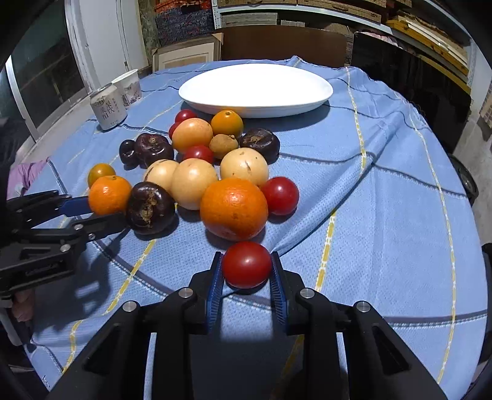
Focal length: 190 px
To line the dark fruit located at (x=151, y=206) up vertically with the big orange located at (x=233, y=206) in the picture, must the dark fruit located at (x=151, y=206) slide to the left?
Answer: no
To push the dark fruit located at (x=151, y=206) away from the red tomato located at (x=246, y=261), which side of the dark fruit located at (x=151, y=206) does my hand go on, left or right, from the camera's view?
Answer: right
